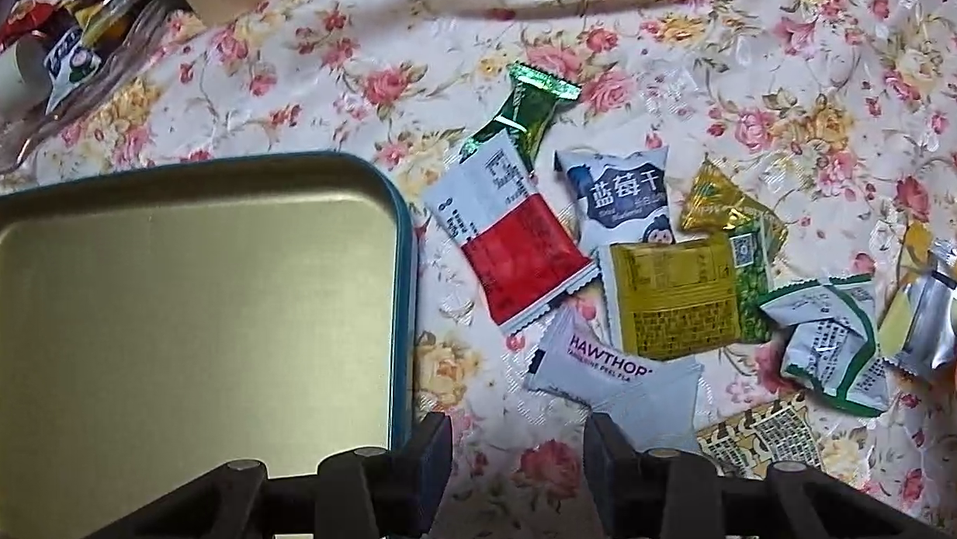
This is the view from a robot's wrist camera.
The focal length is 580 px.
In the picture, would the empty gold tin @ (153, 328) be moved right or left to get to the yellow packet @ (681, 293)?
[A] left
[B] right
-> B
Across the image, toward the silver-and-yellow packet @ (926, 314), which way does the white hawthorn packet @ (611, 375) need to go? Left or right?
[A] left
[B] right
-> B
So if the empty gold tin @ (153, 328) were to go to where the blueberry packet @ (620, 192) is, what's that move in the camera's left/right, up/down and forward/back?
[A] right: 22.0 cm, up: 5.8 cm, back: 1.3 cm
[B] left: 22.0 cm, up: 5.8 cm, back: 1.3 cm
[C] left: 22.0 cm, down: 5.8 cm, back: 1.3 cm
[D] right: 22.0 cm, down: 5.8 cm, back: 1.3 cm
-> A
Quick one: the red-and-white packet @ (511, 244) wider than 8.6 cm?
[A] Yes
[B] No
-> B
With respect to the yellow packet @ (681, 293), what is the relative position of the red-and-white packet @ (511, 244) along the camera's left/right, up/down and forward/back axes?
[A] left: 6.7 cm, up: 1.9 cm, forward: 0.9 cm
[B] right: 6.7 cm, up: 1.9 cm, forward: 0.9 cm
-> A
